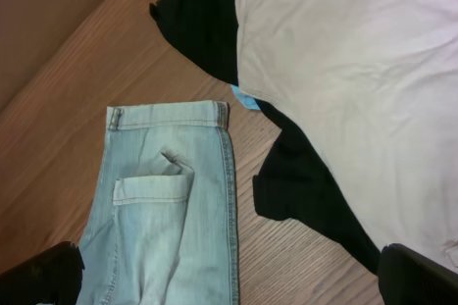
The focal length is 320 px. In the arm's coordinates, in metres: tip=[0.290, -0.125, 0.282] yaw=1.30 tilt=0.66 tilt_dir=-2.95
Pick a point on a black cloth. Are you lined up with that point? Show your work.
Black cloth: pixel (296, 189)
Where the gripper would land if it went straight down: (310, 212)
Offset right in the picture ~ -0.013 m
Offset up in the picture ~ 0.023 m
Picture right, in the arm's axes = (cos(yaw), sin(yaw)) = (cos(1.30), sin(1.30)) = (0.267, 0.964)
Picture up, in the arm's axes = (-sin(yaw), cos(yaw)) = (-0.964, 0.267)
Move = offset right * picture right + offset up * picture up = -0.013 * (0.267, 0.964) + 0.023 * (-0.964, 0.267) = (-0.026, -0.006) m
Goal = tip + move = (0.290, -0.125) + (-0.026, -0.006) = (0.264, -0.131) m
Distance to move = sqrt((-0.026)**2 + (-0.006)**2) = 0.027 m
Lined up (within 0.02 m)? 0.027 >= 0.02, so no
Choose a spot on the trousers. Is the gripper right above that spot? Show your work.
Trousers: pixel (159, 241)
Where the gripper would land if it went straight down: (310, 212)
Offset right in the picture ~ -0.202 m
Offset up in the picture ~ -0.047 m
Picture right, in the arm's axes = (cos(yaw), sin(yaw)) = (cos(1.30), sin(1.30)) = (0.267, 0.964)
Picture up, in the arm's axes = (-sin(yaw), cos(yaw)) = (-0.964, 0.267)
Move = offset right * picture right + offset up * picture up = -0.202 * (0.267, 0.964) + (-0.047) * (-0.964, 0.267) = (-0.009, -0.207) m
Goal = tip + move = (0.290, -0.125) + (-0.009, -0.207) = (0.281, -0.332) m
Distance to move = sqrt((-0.009)**2 + (-0.207)**2) = 0.207 m
Lined up (within 0.02 m)? 0.207 >= 0.02, so no
